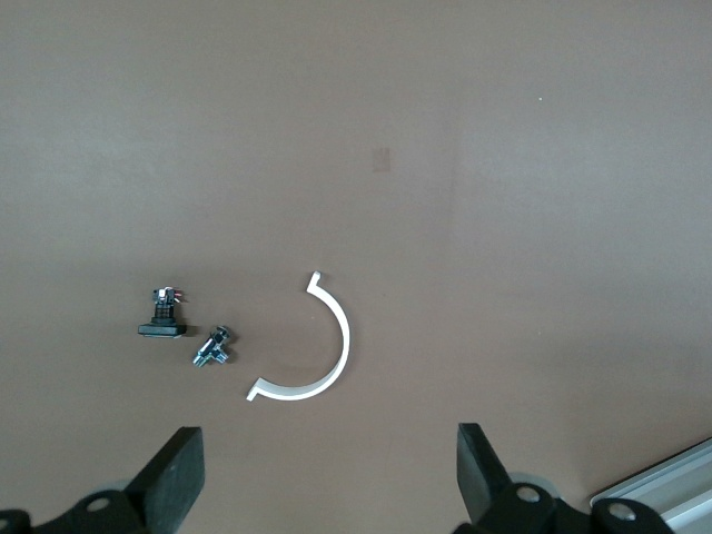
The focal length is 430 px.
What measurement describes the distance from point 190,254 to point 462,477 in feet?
1.656

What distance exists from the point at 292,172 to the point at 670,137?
489 millimetres

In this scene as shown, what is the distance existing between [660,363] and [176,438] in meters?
0.662

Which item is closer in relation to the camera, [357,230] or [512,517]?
[512,517]

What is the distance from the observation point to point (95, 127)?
1.781 ft

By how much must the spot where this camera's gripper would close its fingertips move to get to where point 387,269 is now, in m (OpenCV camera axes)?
(0.048, -0.065, 0.407)

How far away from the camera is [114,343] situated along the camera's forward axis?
58.3 centimetres

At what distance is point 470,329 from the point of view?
58.4 centimetres

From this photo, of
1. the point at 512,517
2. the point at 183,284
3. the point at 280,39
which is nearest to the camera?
the point at 512,517

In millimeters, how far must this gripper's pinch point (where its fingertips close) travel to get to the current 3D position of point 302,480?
512

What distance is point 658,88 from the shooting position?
542 millimetres

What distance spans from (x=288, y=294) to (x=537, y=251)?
0.336 meters

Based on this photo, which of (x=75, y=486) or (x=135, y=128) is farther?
(x=75, y=486)

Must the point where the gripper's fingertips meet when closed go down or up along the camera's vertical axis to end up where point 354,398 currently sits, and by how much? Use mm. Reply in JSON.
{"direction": "down", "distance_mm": 114}

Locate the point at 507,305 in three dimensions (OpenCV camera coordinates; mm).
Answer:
(200, 45, 580)

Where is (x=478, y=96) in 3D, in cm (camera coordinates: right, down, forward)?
(15.1, -22.1, 54.1)

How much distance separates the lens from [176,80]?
535 mm

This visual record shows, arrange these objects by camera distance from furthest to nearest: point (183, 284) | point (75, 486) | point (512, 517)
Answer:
point (75, 486) → point (183, 284) → point (512, 517)

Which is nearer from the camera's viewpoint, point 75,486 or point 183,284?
point 183,284

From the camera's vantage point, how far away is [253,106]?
1.774ft

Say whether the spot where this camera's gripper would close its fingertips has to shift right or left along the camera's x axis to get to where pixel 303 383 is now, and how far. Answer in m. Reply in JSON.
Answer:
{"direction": "left", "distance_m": 0.067}

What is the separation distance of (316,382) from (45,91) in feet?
1.667

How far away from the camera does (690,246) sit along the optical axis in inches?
22.46

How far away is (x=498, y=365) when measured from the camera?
59.2 cm

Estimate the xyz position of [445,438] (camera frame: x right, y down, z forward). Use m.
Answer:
(0.121, 0.236, 0.606)

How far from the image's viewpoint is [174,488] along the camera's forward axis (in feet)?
0.416

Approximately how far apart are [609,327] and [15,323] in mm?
807
